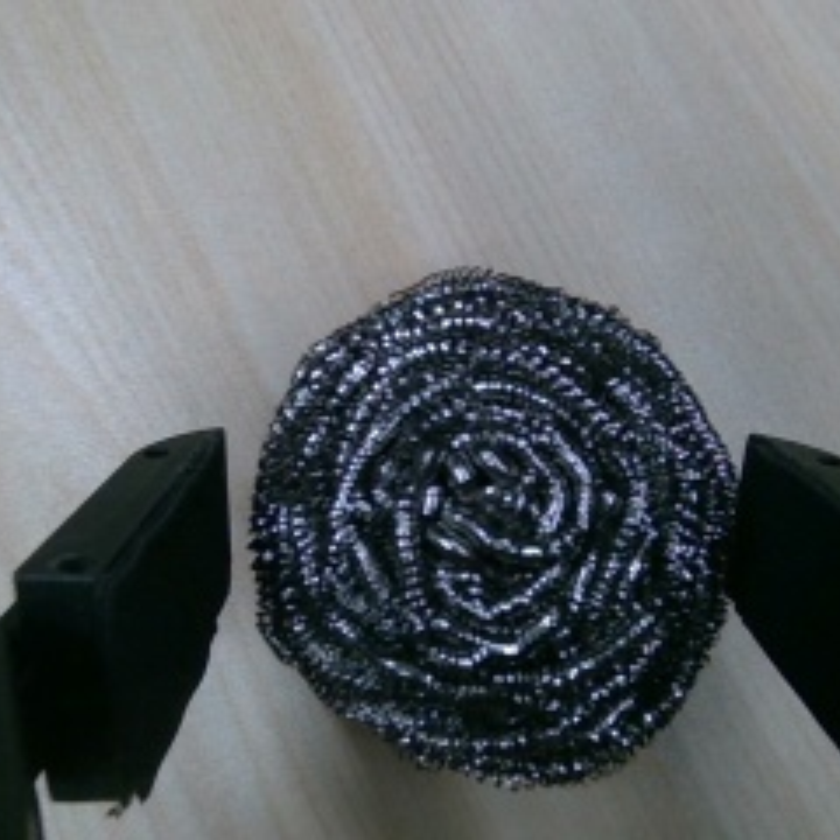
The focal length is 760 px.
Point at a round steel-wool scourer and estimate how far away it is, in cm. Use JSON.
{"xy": [495, 498], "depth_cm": 8.8}
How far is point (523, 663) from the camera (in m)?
0.09
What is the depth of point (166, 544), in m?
0.07
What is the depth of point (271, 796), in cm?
11.7
